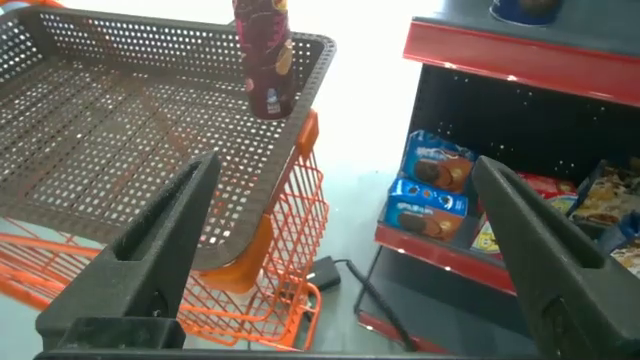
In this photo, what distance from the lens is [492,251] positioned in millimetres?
599

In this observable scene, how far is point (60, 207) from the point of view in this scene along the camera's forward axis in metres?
0.359

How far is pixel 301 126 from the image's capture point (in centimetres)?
32.6

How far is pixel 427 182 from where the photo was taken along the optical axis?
0.729 m

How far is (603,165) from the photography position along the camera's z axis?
1.869 feet

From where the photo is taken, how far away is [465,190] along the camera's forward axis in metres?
0.687

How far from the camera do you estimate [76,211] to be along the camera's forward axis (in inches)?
13.99

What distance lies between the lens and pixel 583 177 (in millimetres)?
630
